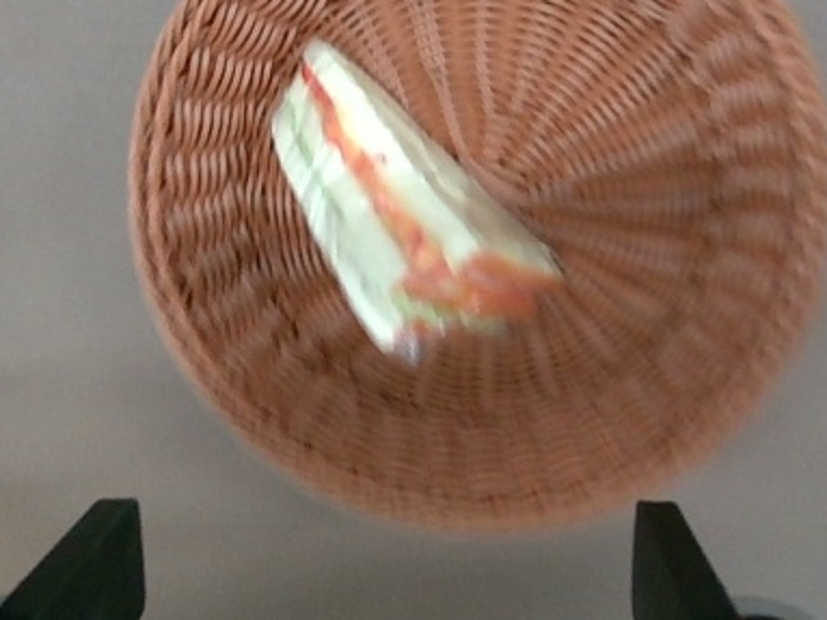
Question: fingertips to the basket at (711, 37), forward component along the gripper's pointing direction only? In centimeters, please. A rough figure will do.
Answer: 21

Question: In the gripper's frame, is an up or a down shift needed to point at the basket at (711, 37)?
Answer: up

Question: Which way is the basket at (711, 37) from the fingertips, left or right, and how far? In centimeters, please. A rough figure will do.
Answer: right: 12

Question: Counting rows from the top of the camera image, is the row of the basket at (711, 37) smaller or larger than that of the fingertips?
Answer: smaller

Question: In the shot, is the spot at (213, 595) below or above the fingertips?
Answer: below

